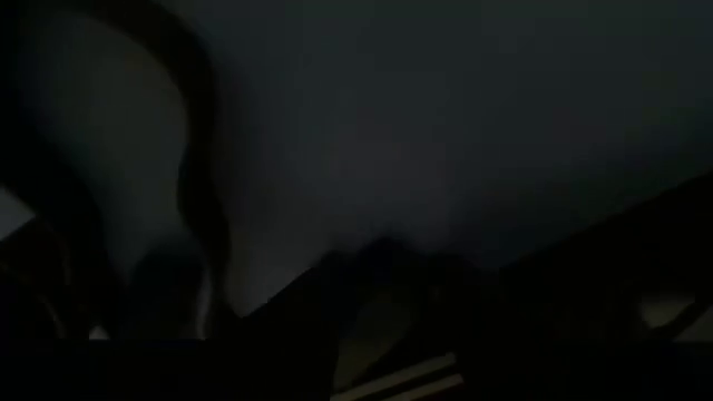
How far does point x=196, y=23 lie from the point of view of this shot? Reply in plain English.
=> The distance from the camera to point x=196, y=23 comes out to 6.7 cm.
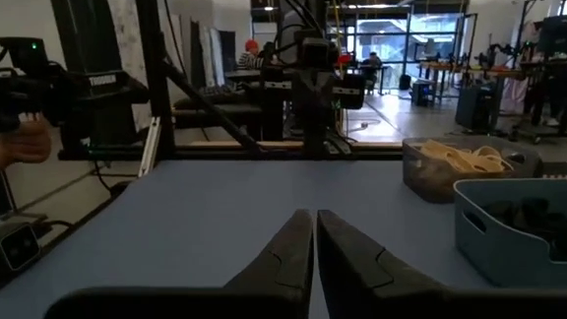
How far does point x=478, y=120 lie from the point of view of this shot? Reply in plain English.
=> The distance from the camera to point x=478, y=120 comes out to 382.3 cm.
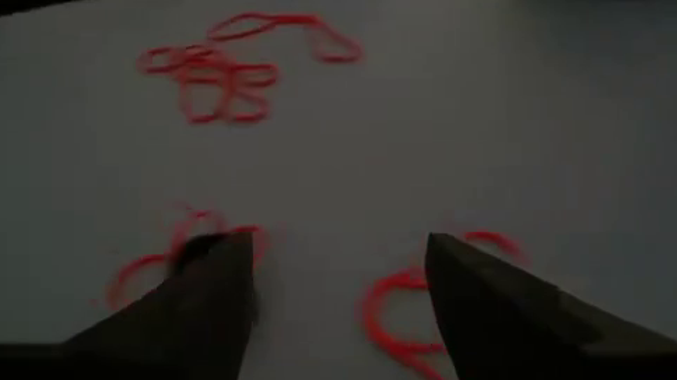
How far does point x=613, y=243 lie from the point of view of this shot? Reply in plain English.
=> The distance from the camera to point x=613, y=243 comes out to 20.6 cm.
